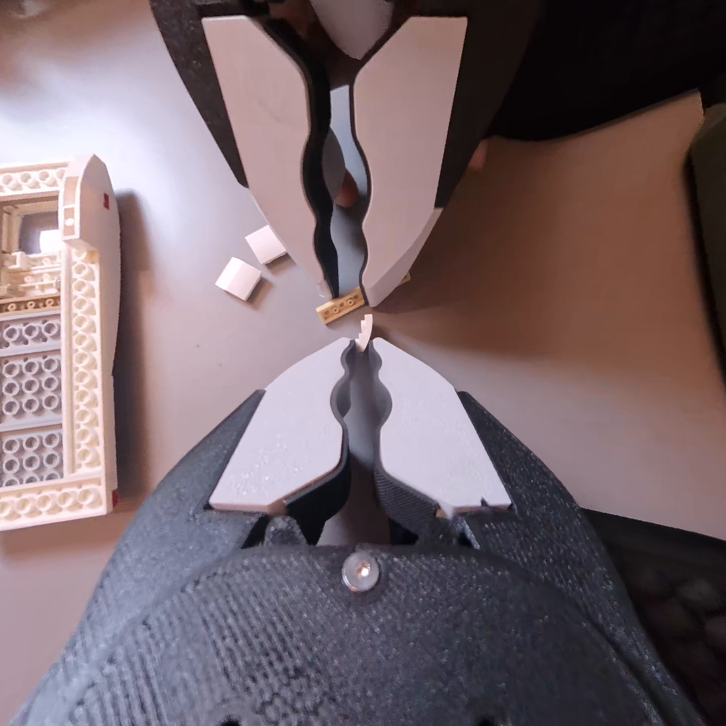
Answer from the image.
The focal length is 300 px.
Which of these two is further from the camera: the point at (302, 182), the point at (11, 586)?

the point at (11, 586)

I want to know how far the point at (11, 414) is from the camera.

0.128m

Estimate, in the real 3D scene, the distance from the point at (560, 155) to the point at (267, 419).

0.199m

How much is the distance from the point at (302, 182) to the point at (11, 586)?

0.204m

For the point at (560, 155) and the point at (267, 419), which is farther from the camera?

the point at (560, 155)

